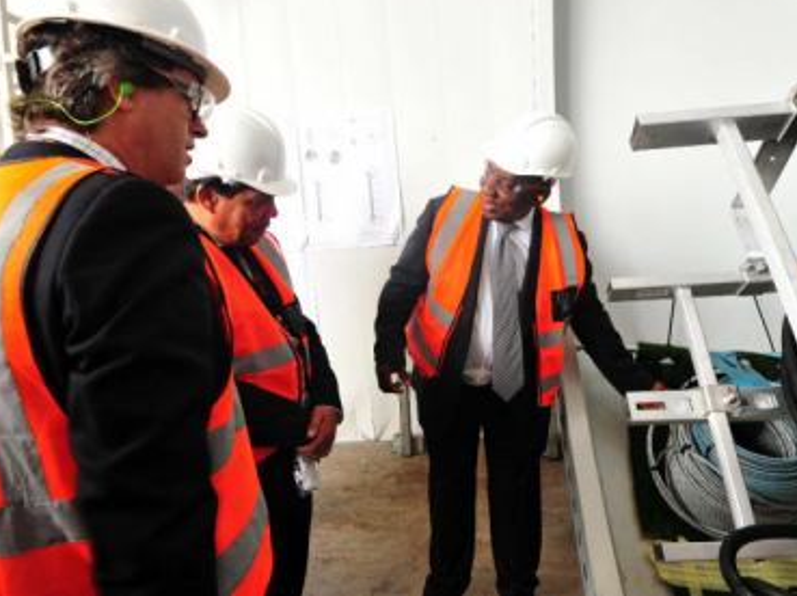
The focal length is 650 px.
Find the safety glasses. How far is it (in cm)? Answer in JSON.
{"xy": [193, 96], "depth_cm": 100.6}
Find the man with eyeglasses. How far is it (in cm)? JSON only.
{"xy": [493, 346], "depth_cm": 195.1}
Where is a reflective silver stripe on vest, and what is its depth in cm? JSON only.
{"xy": [7, 407], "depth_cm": 78.9}
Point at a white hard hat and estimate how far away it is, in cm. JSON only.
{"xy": [126, 11], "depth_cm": 97.4}
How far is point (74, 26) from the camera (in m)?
0.942
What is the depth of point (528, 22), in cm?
268.2
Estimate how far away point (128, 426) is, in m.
0.771
